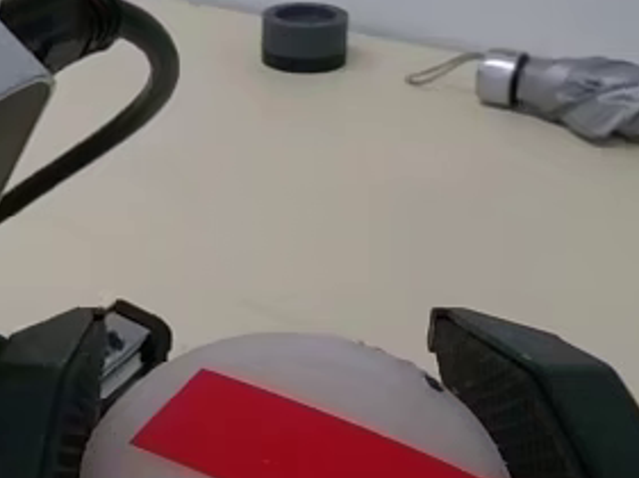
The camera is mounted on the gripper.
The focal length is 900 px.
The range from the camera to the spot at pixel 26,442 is 0.07 metres.
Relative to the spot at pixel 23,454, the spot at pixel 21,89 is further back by 0.03 metres.
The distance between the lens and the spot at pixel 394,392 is 0.09 metres.
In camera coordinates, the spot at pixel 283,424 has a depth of 0.08 metres.
